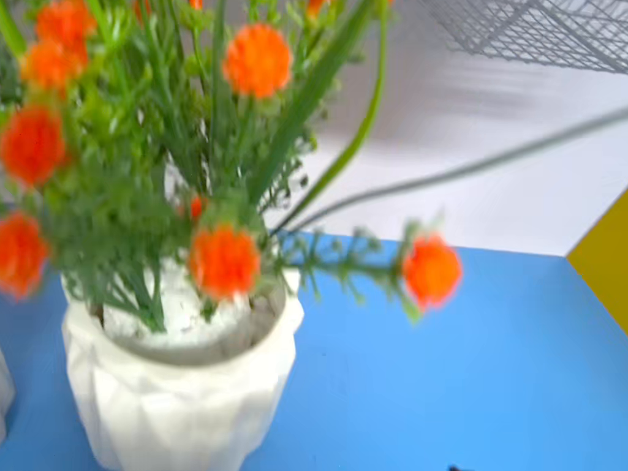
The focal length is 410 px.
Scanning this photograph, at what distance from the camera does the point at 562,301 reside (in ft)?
1.060

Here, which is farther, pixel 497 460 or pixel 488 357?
pixel 488 357

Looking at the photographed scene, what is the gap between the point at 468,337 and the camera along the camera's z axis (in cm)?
27.3

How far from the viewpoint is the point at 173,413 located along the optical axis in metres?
0.127

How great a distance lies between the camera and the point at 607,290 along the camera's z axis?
0.331 metres

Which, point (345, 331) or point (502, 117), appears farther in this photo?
point (502, 117)

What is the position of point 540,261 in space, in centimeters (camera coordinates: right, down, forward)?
(16.5, 2.0, 35.1)

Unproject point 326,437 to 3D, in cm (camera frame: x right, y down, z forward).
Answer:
(0.5, 9.1, 19.8)

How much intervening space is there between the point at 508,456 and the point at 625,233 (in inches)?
7.21

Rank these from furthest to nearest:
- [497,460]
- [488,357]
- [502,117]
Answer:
[502,117] → [488,357] → [497,460]

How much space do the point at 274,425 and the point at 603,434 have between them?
7.06 inches

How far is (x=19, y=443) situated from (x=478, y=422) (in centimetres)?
22.4

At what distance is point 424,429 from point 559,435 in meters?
0.074

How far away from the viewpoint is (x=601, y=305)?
13.06 inches

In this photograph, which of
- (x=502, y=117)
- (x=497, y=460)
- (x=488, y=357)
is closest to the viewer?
(x=497, y=460)

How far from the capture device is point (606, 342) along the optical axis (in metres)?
0.304

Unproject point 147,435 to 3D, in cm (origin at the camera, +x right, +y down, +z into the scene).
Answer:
(-5.8, 6.5, 13.0)

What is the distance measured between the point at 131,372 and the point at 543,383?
23.8 cm

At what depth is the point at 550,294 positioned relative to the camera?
1.070ft

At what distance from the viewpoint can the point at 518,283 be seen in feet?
1.064

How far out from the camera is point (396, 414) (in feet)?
0.718

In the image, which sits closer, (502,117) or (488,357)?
(488,357)

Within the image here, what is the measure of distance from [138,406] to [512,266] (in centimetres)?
29.4
